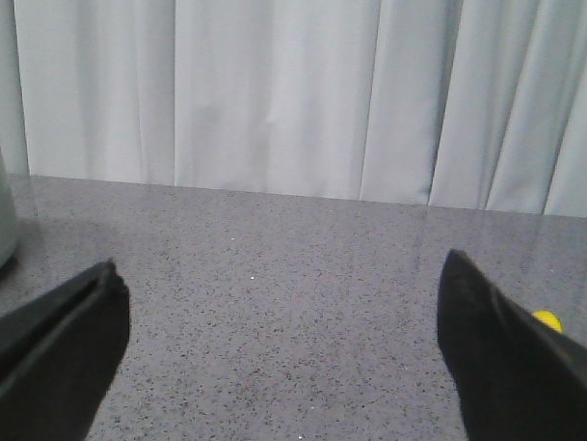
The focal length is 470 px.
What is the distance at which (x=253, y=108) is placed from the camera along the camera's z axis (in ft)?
2.456

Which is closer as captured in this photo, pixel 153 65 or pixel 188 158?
pixel 153 65

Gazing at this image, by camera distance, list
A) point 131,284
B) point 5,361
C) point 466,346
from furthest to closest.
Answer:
point 131,284, point 466,346, point 5,361

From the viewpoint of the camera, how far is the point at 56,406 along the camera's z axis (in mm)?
78

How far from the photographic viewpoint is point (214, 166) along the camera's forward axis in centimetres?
79.2

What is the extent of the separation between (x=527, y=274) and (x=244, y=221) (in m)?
0.383

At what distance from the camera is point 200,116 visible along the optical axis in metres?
0.755

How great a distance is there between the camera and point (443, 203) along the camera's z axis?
791 mm

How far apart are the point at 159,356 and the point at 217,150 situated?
425 mm

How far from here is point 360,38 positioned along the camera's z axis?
69.0cm

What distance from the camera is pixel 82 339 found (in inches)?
3.28

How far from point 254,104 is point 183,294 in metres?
0.356

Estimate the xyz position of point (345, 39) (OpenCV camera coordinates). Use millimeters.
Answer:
(78, -271, 694)

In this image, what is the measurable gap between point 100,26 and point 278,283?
1.593 ft

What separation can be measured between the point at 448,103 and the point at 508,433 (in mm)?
697

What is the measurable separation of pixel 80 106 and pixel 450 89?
58.8cm

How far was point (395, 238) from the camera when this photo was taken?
668 mm

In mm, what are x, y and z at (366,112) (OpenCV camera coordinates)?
(115, -169, 734)

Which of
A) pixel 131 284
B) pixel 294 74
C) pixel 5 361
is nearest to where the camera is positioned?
pixel 5 361

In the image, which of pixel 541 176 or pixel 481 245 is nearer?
pixel 481 245

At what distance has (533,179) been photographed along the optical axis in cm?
77.6

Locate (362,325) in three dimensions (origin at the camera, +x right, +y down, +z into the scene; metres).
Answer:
(0.070, 0.105, 0.481)

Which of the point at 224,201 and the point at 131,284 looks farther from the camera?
the point at 224,201
